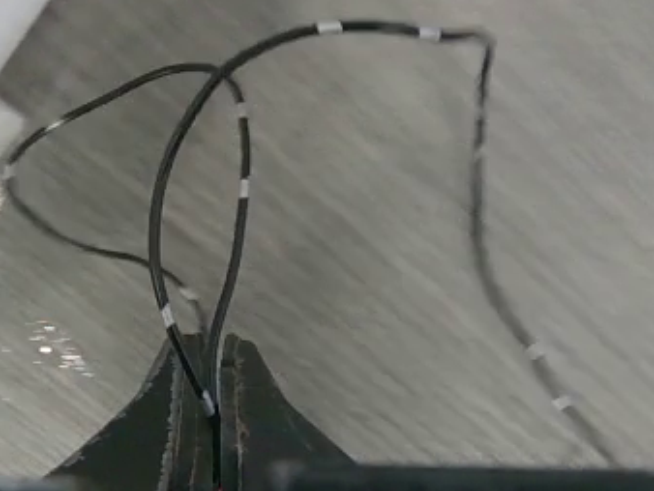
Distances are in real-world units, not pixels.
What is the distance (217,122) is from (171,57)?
0.62 inches

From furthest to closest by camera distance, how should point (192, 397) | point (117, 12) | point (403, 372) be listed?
point (403, 372)
point (117, 12)
point (192, 397)

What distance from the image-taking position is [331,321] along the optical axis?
16.5cm

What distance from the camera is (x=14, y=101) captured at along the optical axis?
0.15m

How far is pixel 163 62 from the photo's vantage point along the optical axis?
0.15m

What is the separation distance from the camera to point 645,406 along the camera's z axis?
18.1cm

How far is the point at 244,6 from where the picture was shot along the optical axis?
0.15m

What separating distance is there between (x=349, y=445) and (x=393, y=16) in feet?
0.30

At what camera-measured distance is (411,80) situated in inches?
6.18

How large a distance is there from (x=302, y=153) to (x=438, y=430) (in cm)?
7.0

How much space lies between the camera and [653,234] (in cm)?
17.2

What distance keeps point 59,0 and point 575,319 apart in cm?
12.7

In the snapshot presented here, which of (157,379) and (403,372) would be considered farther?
(403,372)

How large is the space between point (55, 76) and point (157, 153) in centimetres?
2.5

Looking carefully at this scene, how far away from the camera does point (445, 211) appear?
16.4 centimetres

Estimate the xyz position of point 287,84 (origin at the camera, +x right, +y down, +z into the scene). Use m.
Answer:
(-0.008, -0.032, 0.153)

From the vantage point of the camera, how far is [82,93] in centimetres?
14.8

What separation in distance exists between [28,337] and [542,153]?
11.5 centimetres

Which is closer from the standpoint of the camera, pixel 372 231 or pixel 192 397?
pixel 192 397

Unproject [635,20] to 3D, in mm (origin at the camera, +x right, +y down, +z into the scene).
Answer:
(61, -45, 161)

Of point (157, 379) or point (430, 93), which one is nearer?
point (157, 379)

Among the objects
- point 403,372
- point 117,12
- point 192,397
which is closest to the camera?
point 192,397

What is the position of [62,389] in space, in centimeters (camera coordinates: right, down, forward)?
(-5.8, 3.2, 16.0)
